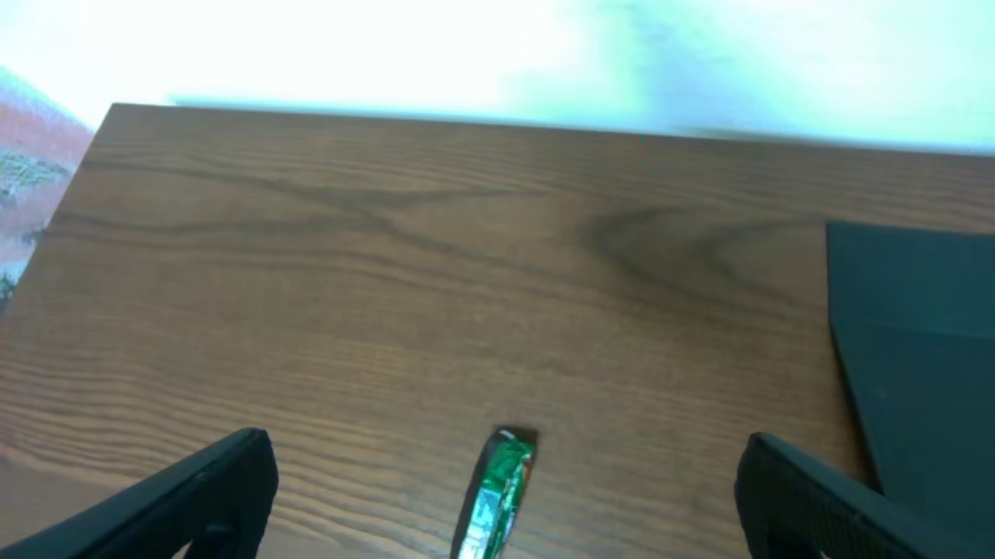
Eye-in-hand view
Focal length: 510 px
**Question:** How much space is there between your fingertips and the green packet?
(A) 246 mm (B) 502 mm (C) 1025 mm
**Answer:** A

